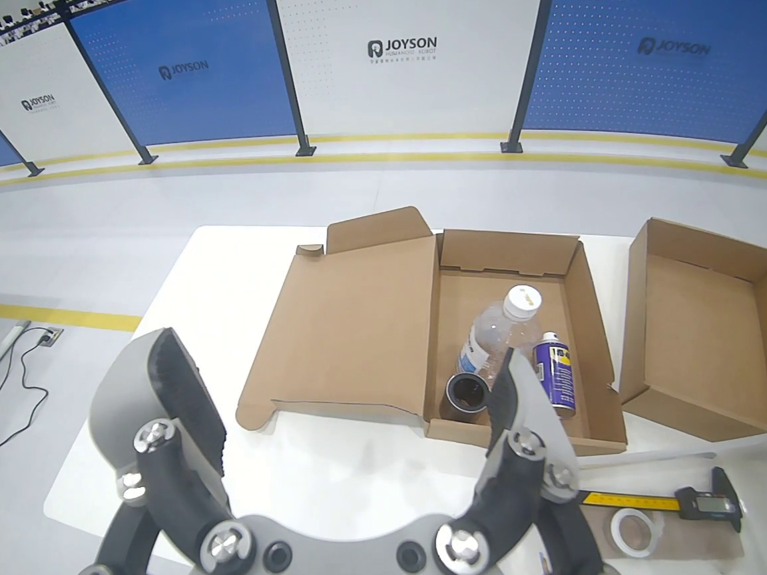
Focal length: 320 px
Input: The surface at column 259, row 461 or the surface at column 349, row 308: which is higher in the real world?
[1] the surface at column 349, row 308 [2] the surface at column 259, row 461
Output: [1]
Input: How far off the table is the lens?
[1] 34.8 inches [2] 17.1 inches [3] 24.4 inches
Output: [2]
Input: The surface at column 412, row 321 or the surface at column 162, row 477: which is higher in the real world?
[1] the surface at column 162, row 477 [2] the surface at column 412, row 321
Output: [1]
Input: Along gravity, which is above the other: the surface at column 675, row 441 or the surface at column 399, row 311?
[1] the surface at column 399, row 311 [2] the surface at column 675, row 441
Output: [1]
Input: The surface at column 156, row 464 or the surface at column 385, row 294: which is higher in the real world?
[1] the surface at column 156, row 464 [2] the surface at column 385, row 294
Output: [1]
